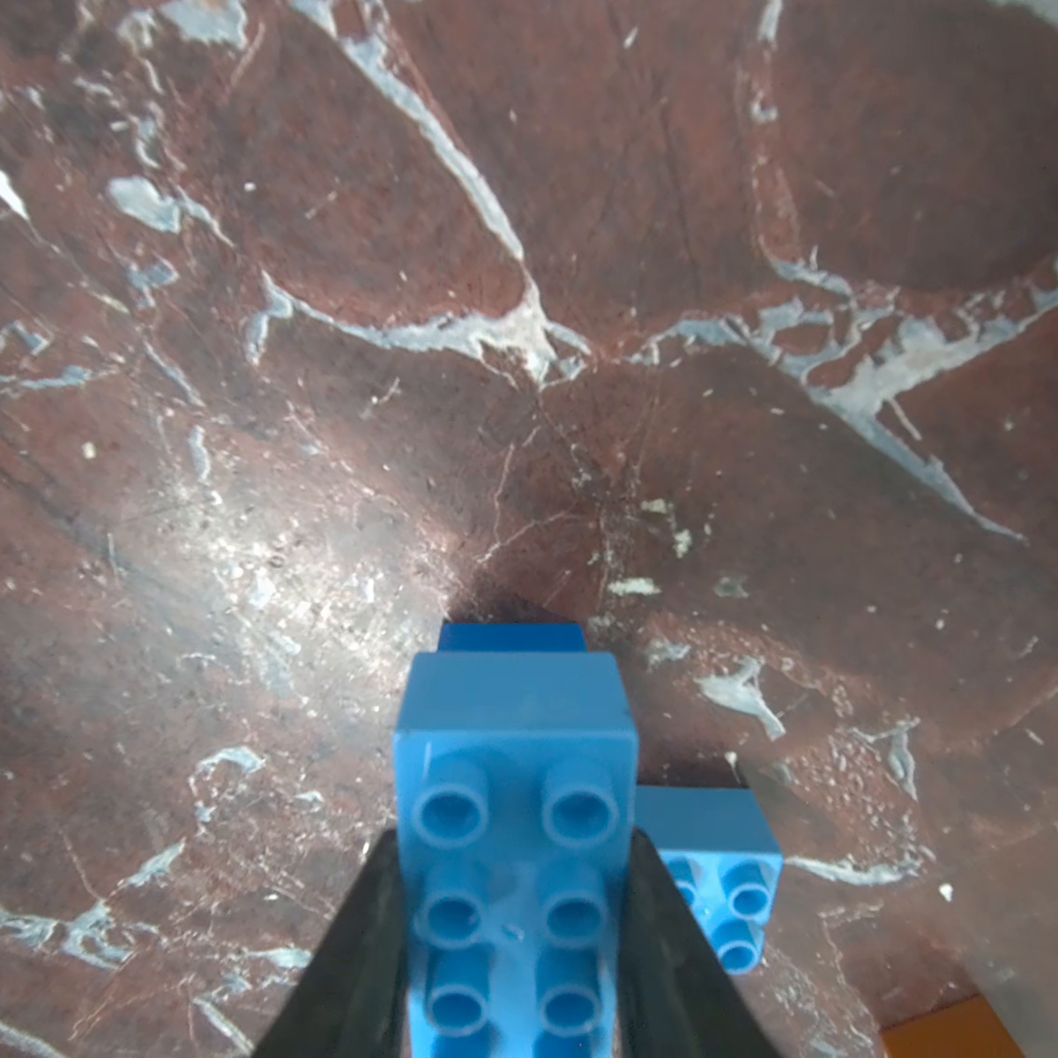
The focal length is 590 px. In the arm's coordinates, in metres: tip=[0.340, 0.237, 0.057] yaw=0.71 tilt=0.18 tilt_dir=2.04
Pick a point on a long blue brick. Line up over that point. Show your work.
Long blue brick: pixel (515, 807)
Spot straight below the gripper: (512, 858)
Gap right in the image: about 0.000 m
Gap up in the image: about 0.020 m
Image right, in the arm's axes = (cos(yaw), sin(yaw)) = (cos(0.71), sin(0.71)) = (0.758, 0.652)
Image up, in the arm's axes = (-sin(yaw), cos(yaw)) = (-0.652, 0.758)
Move = gap right * image right + gap up * image up = 0.000 * (0.758, 0.652) + 0.020 * (-0.652, 0.758) = (-0.013, 0.015) m
Target = tip + move = (0.340, 0.237) + (-0.013, 0.015) = (0.327, 0.252) m
Length of the move = sqrt((-0.013)^2 + 0.015^2) = 0.01985 m
Lined up before moving (within 0.02 m)? 0.01985 < 0.02, so yes
